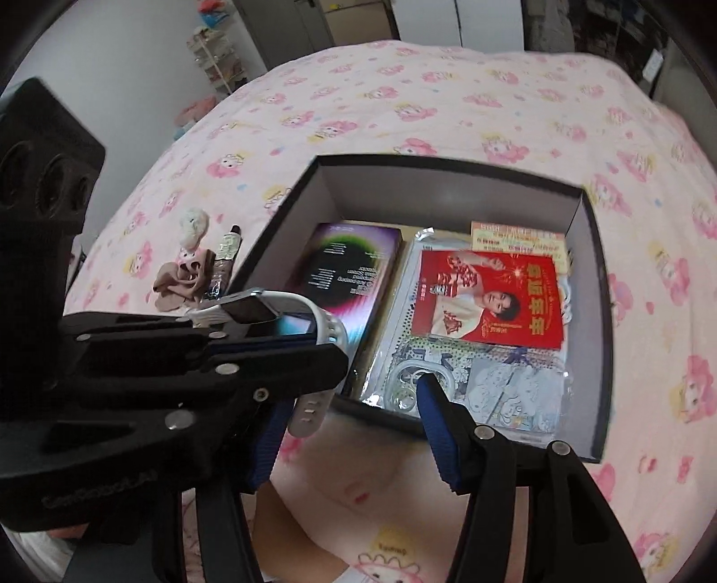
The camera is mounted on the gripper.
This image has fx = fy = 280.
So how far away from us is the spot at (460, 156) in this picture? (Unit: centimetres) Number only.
35.5
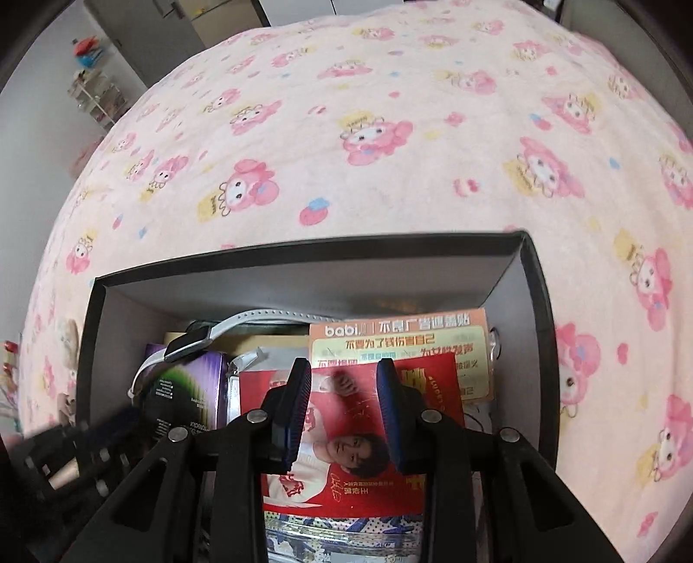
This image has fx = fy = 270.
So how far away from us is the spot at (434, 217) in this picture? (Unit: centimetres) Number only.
20.0
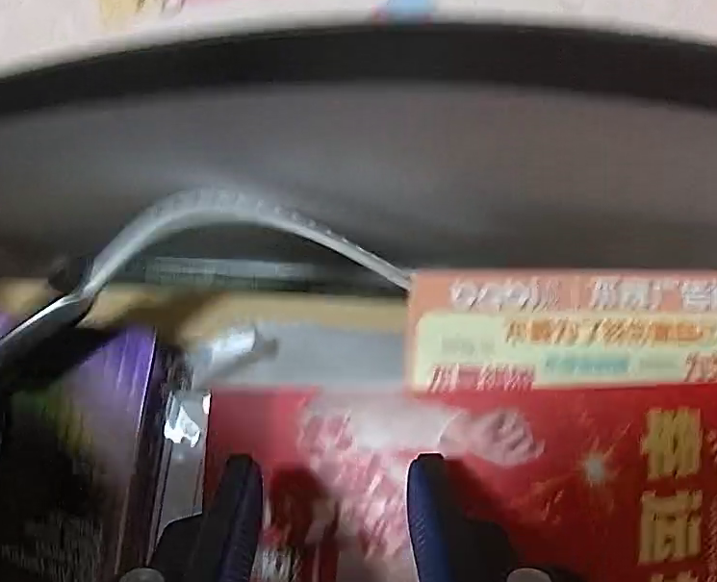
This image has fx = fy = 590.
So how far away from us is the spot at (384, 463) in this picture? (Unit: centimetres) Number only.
12.9
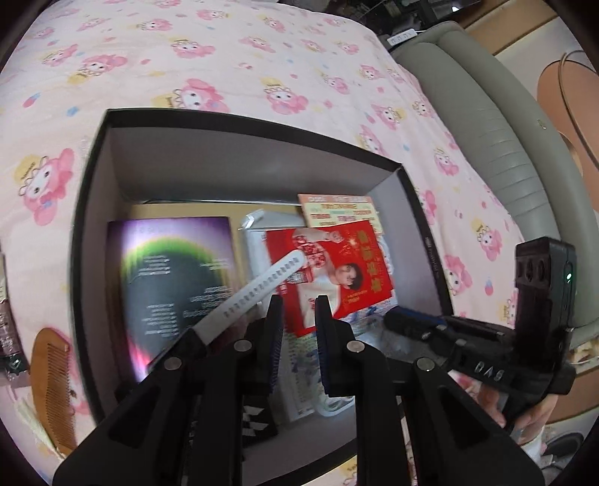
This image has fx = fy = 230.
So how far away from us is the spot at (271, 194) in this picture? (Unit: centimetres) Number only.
23.8
